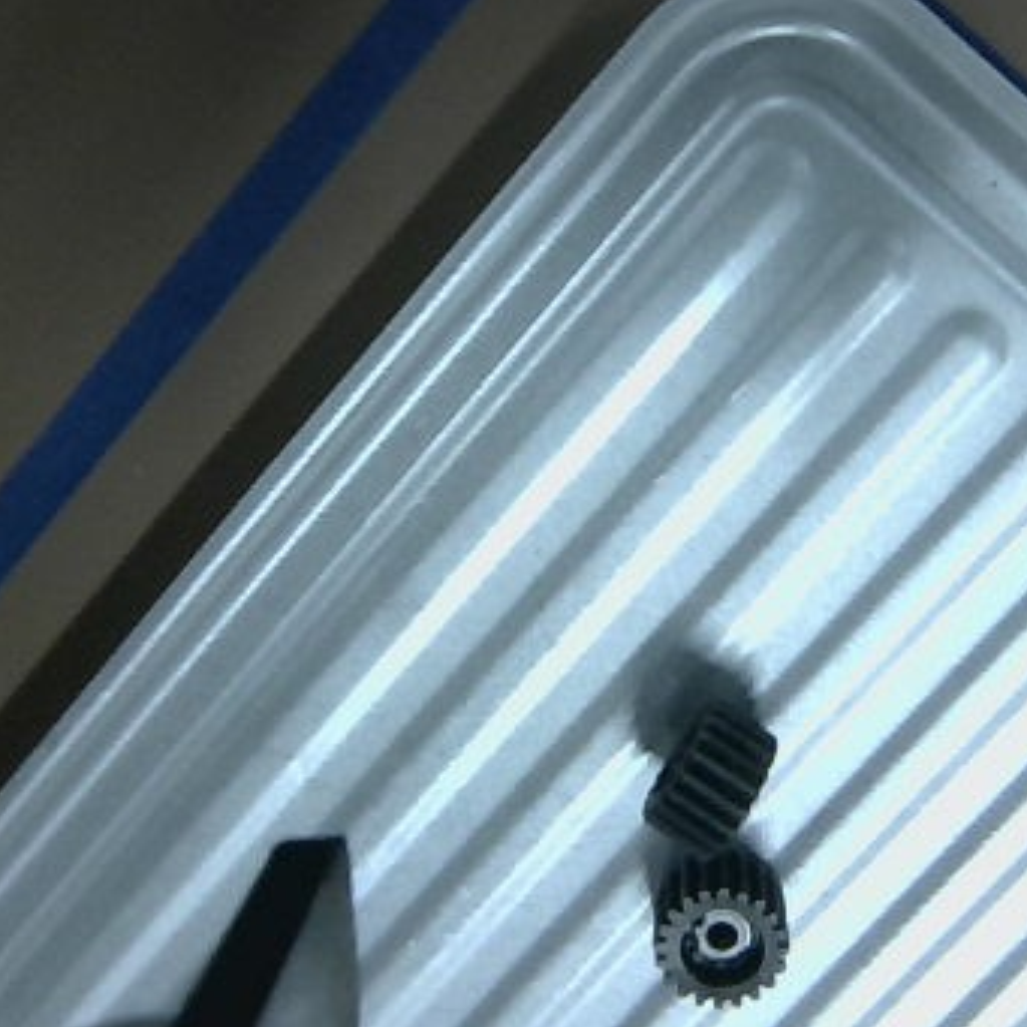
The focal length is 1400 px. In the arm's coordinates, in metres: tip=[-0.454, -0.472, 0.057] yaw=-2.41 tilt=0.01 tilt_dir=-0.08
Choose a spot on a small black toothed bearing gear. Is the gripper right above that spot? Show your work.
Small black toothed bearing gear: at (709, 781)
Where the gripper would land: (743, 677)
Error right in the picture: about -0.006 m
Error up in the picture: about -0.014 m
Picture right, in the arm's axes = (cos(yaw), sin(yaw)) = (cos(-2.41), sin(-2.41)) = (-0.744, -0.668)
Picture up, in the arm's axes = (-sin(yaw), cos(yaw)) = (0.668, -0.744)
Move = error right * picture right + error up * picture up = -0.006 * (-0.744, -0.668) + (-0.014) * (0.668, -0.744) = (-0.005, 0.014) m
New position = tip + move = (-0.454, -0.472) + (-0.005, 0.014) = (-0.459, -0.458) m
Length of the move = sqrt((-0.005)^2 + 0.014^2) = 0.015 m
Lined up (within 0.02 m)? 0.015 < 0.02, so yes
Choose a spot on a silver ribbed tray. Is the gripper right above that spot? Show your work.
Silver ribbed tray: at (817, 380)
Where the gripper would land: (743, 677)
Error right in the picture: about 0.012 m
Error up in the picture: about 0.048 m
Picture right, in the arm's axes = (cos(yaw), sin(yaw)) = (cos(-2.41), sin(-2.41)) = (-0.744, -0.668)
Picture up, in the arm's axes = (-sin(yaw), cos(yaw)) = (0.668, -0.744)
Move = error right * picture right + error up * picture up = 0.012 * (-0.744, -0.668) + 0.048 * (0.668, -0.744) = (0.023, -0.044) m
New position = tip + move = (-0.454, -0.472) + (0.023, -0.044) = (-0.431, -0.516) m
Length of the move = sqrt(0.023^2 + (-0.044)^2) = 0.050 m
Lined up (within 0.02 m)? 0.050 >= 0.02, so no
